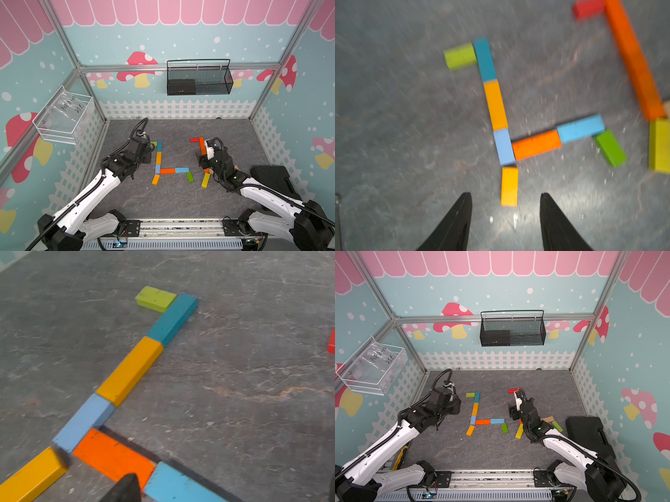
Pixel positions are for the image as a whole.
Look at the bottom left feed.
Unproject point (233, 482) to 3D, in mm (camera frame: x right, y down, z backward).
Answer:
(66, 97, -264)

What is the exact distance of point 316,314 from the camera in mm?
333

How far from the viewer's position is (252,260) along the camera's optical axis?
429 mm

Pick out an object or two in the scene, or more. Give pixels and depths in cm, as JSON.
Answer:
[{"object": "sky-blue block", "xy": [191, 501], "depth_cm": 25.6}]

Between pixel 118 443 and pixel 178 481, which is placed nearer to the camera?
pixel 178 481

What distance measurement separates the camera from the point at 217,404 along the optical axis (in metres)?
0.31

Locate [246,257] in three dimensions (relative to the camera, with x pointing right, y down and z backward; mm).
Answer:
(140, -199, -438)

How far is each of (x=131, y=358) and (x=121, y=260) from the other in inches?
9.74

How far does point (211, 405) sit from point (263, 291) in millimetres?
195

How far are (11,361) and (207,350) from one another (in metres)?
0.28

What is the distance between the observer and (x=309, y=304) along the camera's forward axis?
34.5 cm

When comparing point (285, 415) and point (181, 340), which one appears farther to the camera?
point (181, 340)

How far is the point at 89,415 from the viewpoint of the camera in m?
0.34

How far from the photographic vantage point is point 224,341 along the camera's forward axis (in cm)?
35.6

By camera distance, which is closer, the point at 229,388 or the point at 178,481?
the point at 178,481

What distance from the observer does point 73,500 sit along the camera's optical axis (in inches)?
12.19

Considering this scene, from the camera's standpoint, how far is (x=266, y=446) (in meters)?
0.27

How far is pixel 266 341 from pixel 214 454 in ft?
0.50
